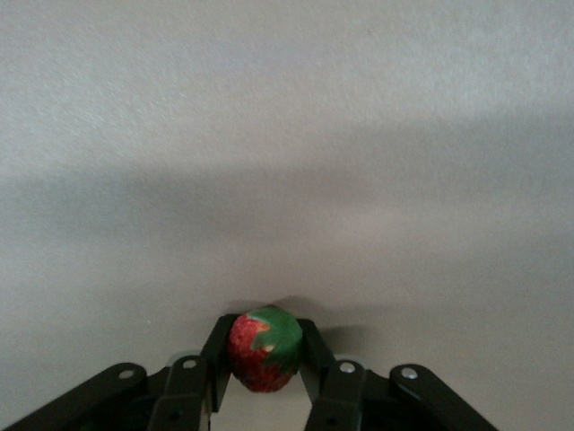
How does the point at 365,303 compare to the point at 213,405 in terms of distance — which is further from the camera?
the point at 365,303

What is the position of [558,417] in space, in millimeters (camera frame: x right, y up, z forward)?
(119, -87, 153)

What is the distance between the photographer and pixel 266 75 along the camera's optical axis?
0.426ft

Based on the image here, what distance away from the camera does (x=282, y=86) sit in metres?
0.130

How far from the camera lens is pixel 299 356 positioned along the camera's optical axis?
140 mm

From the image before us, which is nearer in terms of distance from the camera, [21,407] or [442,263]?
[442,263]

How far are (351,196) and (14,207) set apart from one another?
14.6 cm

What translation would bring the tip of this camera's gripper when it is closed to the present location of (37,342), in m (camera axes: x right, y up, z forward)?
(-0.113, 0.002, 0.003)

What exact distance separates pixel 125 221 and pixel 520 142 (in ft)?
0.526

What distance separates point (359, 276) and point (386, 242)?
1.8 cm

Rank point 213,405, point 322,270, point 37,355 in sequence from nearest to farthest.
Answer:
1. point 213,405
2. point 322,270
3. point 37,355

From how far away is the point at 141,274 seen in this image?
0.505 ft

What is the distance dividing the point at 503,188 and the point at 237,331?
118 mm

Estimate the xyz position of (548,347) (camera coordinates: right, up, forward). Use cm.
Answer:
(11.0, -5.4, 14.6)

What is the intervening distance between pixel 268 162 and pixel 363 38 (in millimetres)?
57

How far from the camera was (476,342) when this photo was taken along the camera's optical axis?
0.148 metres

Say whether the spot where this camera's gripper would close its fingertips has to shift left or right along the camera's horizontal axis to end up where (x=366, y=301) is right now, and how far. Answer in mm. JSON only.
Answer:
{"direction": "right", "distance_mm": 43}

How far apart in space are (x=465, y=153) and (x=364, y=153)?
1.48 inches

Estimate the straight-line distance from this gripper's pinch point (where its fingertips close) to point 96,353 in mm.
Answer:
83

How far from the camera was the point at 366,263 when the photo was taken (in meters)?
0.144

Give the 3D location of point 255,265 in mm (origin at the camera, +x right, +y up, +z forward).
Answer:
(-15, -20, 148)

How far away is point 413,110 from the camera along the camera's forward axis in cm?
12.9

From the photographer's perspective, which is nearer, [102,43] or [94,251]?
[102,43]

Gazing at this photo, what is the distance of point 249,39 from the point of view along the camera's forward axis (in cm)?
12.7

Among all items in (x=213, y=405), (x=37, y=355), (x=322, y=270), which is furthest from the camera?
(x=37, y=355)

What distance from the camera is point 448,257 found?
14.0 cm

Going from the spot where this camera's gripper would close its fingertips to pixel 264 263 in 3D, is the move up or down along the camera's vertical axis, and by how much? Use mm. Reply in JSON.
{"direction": "up", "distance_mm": 44}
